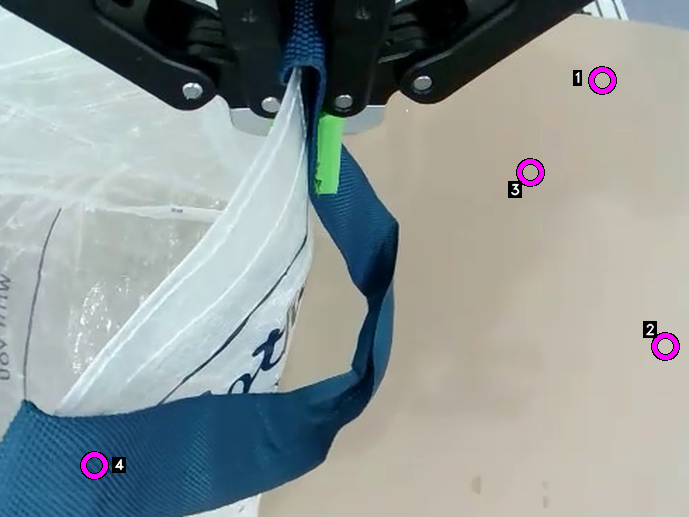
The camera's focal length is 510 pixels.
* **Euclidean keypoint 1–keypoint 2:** 0.24 m
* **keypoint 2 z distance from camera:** 0.36 m
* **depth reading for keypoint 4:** 0.09 m
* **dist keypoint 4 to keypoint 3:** 0.38 m
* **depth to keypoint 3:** 0.39 m
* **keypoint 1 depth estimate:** 0.41 m
